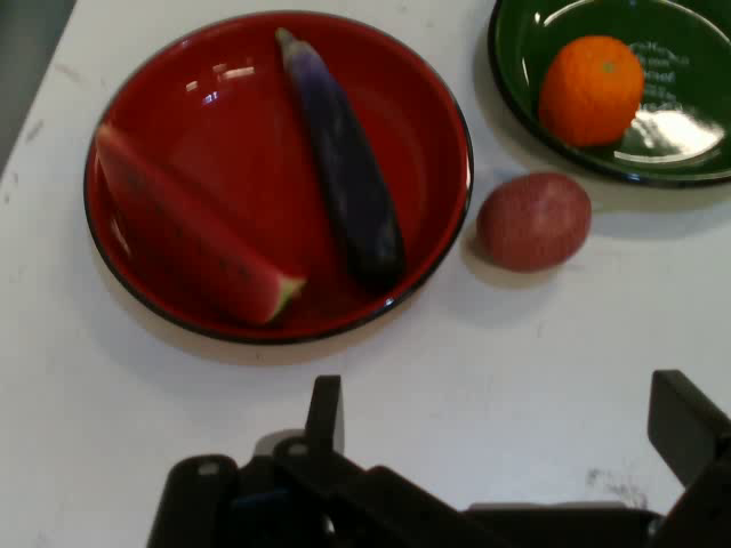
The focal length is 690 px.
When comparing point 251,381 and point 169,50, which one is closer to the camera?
point 251,381

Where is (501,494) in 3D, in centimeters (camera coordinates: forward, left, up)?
(38.4, -7.5, -12.3)

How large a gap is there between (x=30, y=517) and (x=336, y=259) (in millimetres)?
227

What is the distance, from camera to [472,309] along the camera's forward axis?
431 mm

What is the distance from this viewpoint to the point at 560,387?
40.9 cm

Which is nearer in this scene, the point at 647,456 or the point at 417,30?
the point at 647,456

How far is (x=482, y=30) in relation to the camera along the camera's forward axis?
0.53m

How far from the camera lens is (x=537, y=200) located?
0.40m

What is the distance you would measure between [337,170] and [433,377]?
142 mm

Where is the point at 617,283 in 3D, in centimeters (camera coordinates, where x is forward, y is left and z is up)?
(43.6, -15.8, -0.7)

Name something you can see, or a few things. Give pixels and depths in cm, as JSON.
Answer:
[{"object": "fruit", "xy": [533, 220], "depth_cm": 39.7}, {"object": "watermelon slice", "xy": [182, 233], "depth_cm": 38.8}, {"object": "red plate", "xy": [428, 113], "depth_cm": 46.7}]

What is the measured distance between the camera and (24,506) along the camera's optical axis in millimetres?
387

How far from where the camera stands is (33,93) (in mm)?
566

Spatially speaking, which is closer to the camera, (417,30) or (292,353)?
(292,353)

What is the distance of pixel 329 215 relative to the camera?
17.45 inches

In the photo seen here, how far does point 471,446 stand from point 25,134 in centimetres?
37.4

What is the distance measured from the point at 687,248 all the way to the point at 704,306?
0.04 meters

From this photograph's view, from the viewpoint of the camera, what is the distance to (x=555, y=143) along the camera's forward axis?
0.45 metres
